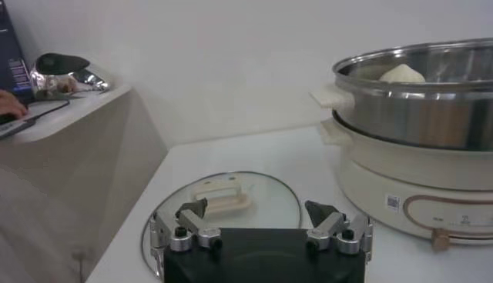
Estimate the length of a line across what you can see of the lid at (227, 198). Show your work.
Real size ≈ 26.6 cm
Opposite edges: (167, 198), (298, 200)
Apparent size = √((298 − 167)² + (200 − 198)²) = 131 px
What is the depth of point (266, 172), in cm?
56.5
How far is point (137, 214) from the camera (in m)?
0.499
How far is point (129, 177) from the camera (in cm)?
84.6
